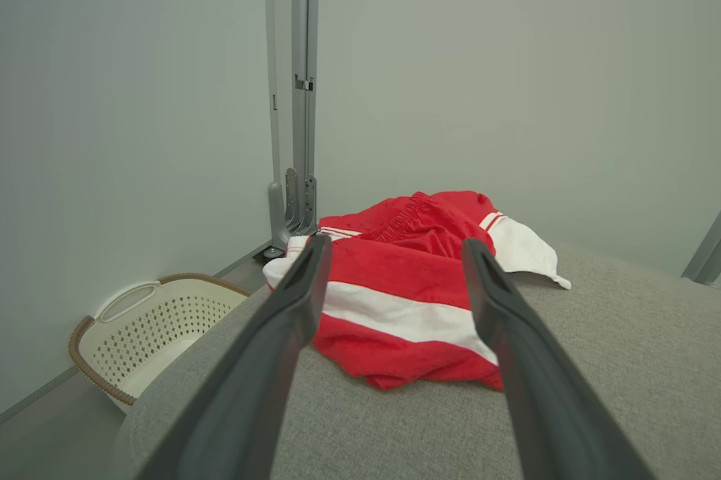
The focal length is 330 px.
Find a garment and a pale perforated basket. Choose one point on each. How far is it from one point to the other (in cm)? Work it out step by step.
Garment: pixel (397, 332), depth ≈ 25.5 cm
Pale perforated basket: pixel (153, 319), depth ≈ 61.0 cm
Difference in the image plane ≈ 46.4 cm
Depth difference = 61.0 − 25.5 = 35.5 cm
Distance = √(difference in the image plane² + depth difference²) = √(46.4² + 35.5²) = 58.4 cm
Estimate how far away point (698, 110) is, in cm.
54.7
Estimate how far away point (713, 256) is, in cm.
64.1
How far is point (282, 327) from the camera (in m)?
0.077
